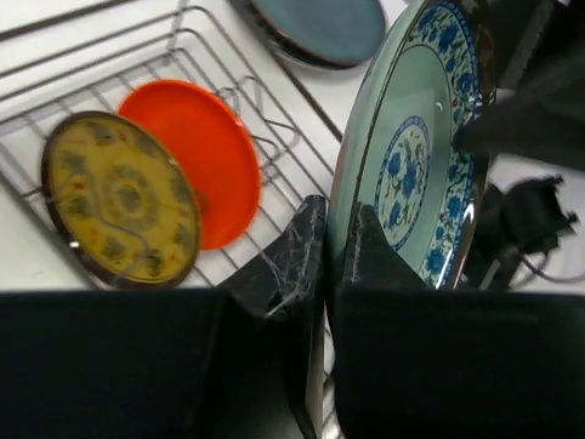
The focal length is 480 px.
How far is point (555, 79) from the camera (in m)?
0.18
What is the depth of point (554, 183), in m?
0.56
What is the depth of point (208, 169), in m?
0.39
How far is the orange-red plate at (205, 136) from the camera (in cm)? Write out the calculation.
Physical span ≈ 13.8 cm
Edge pixels: (157, 80), (247, 226)
Span in the image = √((247 − 157)² + (226 − 80)²) = 172 px
Distance from the camera = focal length × physical span / span in the image = 480 × 13.8 / 172 = 38.5 cm
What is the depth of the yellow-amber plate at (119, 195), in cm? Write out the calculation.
Physical span ≈ 14.7 cm
Edge pixels: (60, 124), (181, 280)
Span in the image = √((181 − 60)² + (280 − 124)²) = 197 px
Distance from the camera = focal length × physical span / span in the image = 480 × 14.7 / 197 = 35.8 cm
